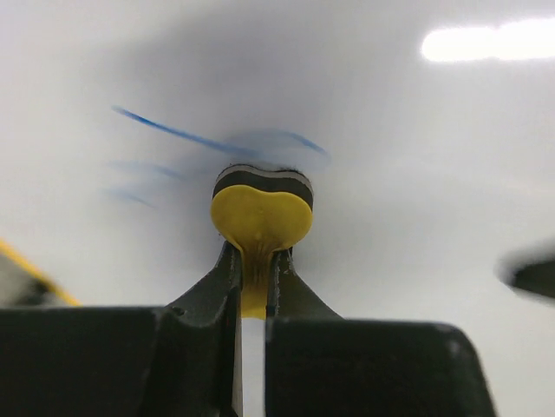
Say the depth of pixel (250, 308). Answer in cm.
Looks like 13.4 centimeters.
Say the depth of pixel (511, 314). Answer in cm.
Looks like 20.7 centimeters.
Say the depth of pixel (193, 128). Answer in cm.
Looks like 12.7 centimeters.
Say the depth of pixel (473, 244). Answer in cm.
Looks like 16.7 centimeters.
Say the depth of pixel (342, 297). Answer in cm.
Looks like 19.6 centimeters.
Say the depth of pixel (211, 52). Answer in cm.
Looks like 11.0 centimeters.
